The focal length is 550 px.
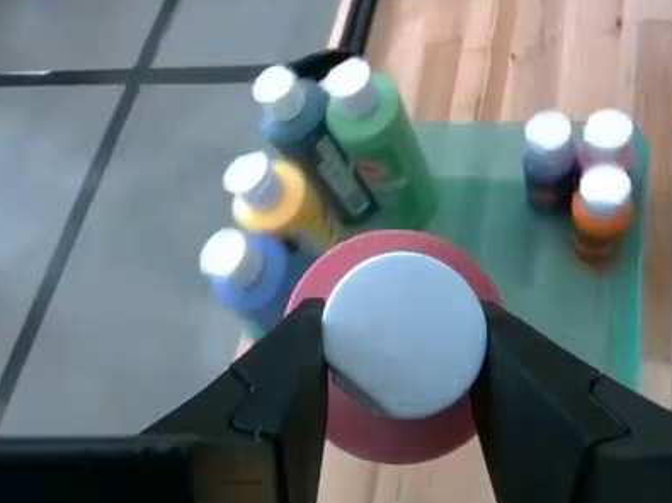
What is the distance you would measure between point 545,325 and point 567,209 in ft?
0.282

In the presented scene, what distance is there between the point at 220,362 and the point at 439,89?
1109 mm

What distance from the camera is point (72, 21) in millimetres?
2309

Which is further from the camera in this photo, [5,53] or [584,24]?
[5,53]

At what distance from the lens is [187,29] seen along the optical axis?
6.610 feet

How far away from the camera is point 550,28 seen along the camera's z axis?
49.0cm

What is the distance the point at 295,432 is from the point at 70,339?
178.3 centimetres

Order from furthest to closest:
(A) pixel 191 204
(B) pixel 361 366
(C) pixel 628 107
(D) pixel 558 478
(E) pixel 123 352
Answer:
(A) pixel 191 204, (E) pixel 123 352, (C) pixel 628 107, (B) pixel 361 366, (D) pixel 558 478

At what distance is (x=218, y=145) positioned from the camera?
5.697 feet

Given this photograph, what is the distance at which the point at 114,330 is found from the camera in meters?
1.610

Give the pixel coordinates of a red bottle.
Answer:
(393, 423)

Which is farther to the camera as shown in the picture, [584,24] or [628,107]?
[584,24]

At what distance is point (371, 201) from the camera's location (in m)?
0.423

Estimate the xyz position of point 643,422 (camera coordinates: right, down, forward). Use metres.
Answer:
(0.035, 0.020, 0.062)

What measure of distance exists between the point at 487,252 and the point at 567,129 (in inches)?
4.91

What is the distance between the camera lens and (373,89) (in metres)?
0.325

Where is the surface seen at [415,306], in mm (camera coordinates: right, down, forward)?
(14, 10, 96)

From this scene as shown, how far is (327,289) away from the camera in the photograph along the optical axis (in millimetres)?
118
